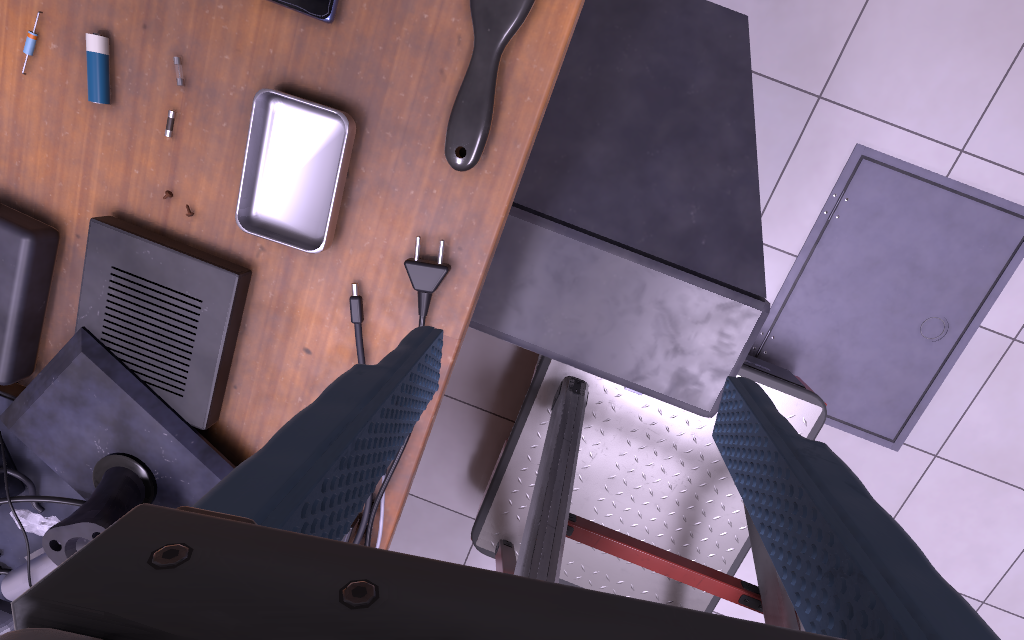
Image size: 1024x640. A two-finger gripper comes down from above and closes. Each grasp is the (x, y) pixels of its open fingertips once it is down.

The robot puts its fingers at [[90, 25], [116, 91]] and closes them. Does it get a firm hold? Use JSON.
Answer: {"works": false, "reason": "slips"}

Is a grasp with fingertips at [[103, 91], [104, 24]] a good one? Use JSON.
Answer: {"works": false, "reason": "finger_hits_object"}

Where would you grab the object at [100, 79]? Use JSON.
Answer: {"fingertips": [[83, 65], [124, 72]]}

